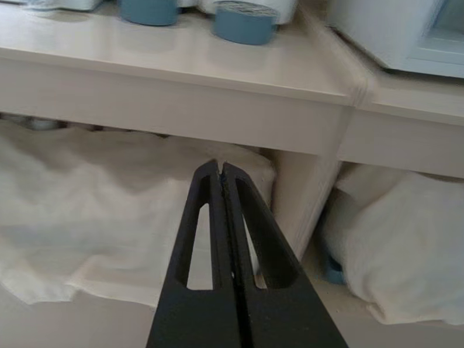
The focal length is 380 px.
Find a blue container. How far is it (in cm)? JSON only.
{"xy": [149, 3], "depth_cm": 69.7}
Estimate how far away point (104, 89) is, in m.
0.562
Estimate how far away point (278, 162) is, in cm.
86.7
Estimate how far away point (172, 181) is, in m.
0.801
